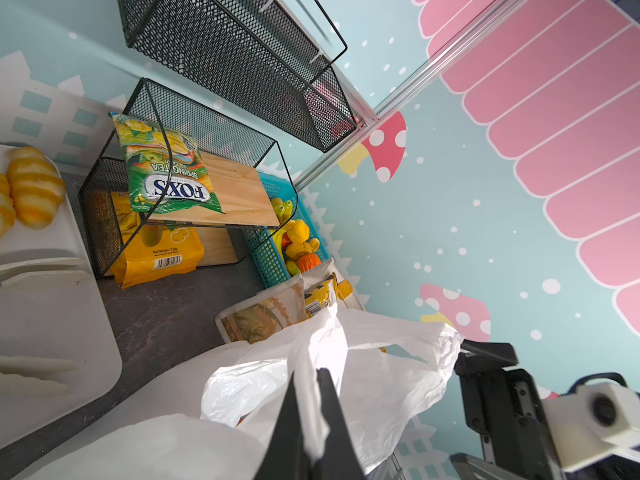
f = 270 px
The depth of the point at <627, 325> is 22 inches.
The depth of the point at <371, 85> is 28 inches.
The depth of the point at <515, 41> is 26 inches.
The depth of the point at <465, 290> is 28 inches.
The depth of the point at <50, 419> is 12 inches.
The depth of the point at <13, 153> is 15 inches.
The camera is separated from the point at <597, 361> by 23 inches.
